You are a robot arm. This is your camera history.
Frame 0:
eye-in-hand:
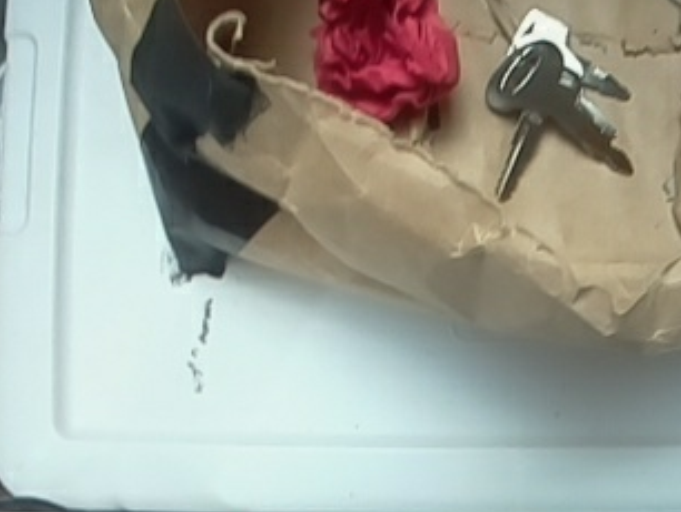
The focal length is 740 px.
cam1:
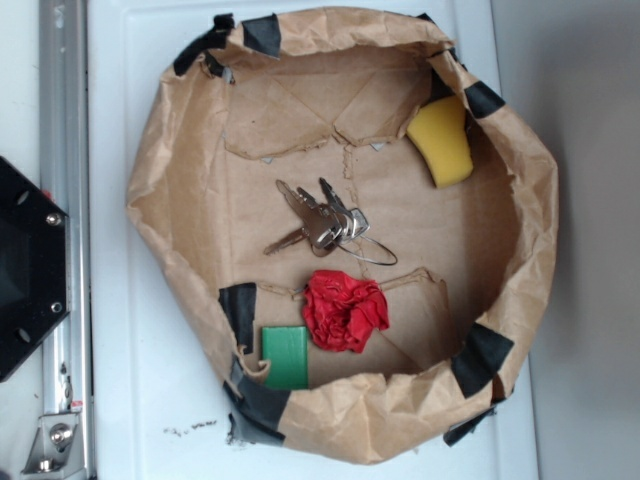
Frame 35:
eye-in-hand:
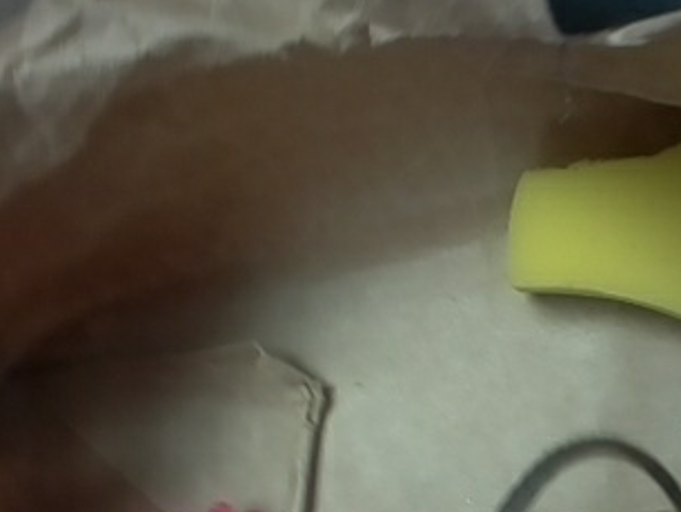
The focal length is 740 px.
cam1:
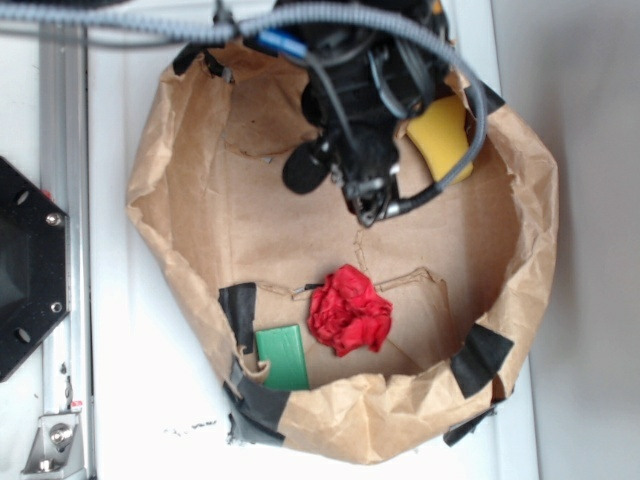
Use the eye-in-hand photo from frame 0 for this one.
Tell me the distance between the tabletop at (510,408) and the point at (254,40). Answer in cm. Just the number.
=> 17.6
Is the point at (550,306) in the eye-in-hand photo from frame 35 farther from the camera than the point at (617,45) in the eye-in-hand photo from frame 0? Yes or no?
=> no
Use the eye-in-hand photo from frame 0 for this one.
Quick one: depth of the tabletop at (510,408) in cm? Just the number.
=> 27.1
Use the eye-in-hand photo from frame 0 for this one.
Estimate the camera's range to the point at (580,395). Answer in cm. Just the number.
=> 26.9
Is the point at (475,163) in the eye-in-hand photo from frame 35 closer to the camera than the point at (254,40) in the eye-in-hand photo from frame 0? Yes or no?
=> yes
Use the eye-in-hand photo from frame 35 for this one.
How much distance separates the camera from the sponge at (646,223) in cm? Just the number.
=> 14.6
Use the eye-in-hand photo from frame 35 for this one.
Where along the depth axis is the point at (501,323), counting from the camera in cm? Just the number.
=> 18.1
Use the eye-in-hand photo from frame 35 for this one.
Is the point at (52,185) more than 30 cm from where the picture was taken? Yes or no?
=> no
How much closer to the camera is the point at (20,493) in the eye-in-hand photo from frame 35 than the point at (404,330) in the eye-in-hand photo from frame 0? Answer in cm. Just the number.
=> 7.0
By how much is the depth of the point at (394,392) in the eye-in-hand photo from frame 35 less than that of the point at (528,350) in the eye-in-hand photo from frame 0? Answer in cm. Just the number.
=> 8.9
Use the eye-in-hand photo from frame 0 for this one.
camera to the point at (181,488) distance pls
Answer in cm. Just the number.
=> 28.1
